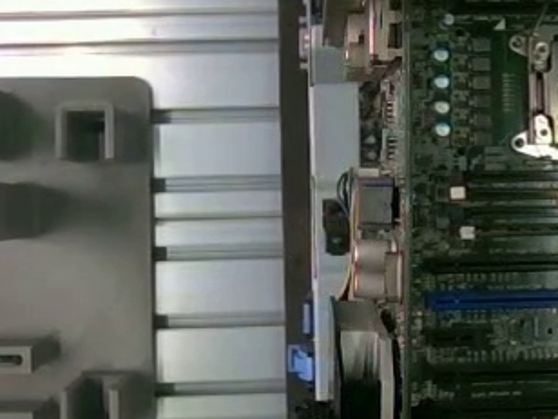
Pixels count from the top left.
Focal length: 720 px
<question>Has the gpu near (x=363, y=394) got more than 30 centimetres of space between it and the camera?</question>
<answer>no</answer>
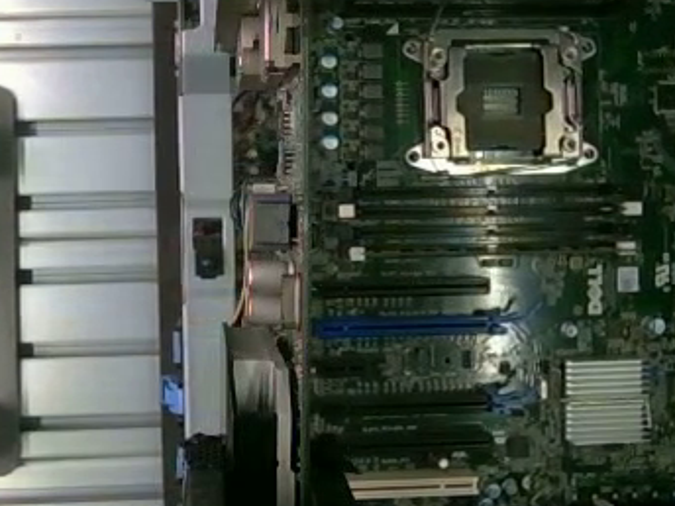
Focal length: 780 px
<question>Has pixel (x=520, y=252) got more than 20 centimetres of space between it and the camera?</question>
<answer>yes</answer>
